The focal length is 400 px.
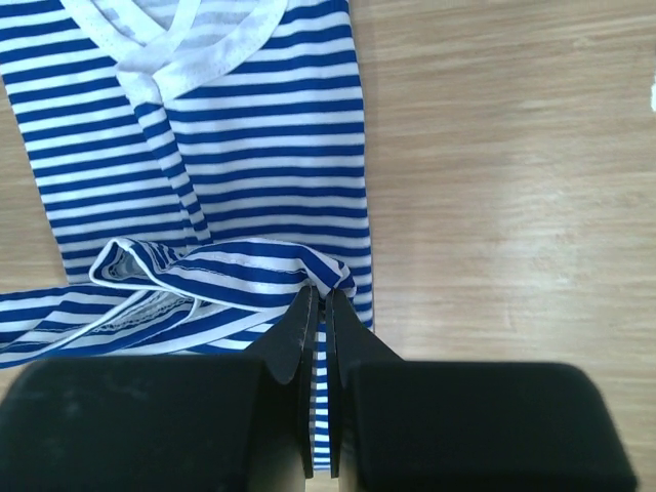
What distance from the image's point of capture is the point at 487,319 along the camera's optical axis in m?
0.20

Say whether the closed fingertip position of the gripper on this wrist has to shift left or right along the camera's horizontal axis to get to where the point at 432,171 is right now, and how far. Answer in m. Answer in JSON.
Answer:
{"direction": "right", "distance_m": 0.051}

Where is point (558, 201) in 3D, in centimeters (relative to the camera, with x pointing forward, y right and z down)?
(17.9, 10.3, -2.0)

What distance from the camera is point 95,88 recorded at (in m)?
0.21

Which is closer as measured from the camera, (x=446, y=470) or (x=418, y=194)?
(x=446, y=470)

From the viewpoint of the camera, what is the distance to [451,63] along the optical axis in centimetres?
17.2

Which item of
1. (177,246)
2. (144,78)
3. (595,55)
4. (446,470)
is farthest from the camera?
(177,246)

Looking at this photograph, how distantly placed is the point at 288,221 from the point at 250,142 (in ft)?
0.14

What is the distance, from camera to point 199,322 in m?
0.17

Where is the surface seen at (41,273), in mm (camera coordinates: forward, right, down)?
(253, -184, 18)

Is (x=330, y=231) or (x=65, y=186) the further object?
(x=65, y=186)

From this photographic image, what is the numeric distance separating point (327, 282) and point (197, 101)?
4.58 inches

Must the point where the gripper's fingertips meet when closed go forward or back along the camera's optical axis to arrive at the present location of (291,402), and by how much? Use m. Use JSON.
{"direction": "back", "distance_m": 0.102}

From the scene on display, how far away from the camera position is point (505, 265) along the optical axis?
0.632 ft

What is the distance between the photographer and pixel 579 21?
0.16 meters

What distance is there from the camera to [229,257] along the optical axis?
163 mm

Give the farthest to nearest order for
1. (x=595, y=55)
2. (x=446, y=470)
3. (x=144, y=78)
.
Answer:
(x=144, y=78) → (x=595, y=55) → (x=446, y=470)

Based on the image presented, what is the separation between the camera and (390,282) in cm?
20.7

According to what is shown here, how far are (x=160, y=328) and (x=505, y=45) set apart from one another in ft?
0.63

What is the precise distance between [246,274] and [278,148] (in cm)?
6.9

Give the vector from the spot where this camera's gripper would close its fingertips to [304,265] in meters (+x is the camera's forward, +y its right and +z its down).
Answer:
(0.000, -0.006, -0.010)

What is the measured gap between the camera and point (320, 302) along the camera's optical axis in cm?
12.8

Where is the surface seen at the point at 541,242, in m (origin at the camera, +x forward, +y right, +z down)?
(0.186, 0.099, -0.001)

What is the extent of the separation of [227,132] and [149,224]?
0.07m

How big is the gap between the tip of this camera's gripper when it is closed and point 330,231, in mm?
57

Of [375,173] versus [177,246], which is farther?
[177,246]

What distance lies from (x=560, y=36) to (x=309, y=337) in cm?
16.1
